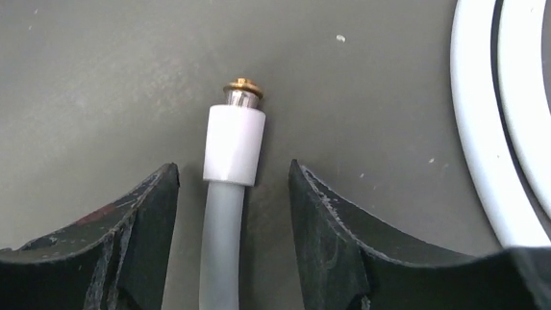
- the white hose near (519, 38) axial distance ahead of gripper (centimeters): 3.3
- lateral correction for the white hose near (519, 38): right
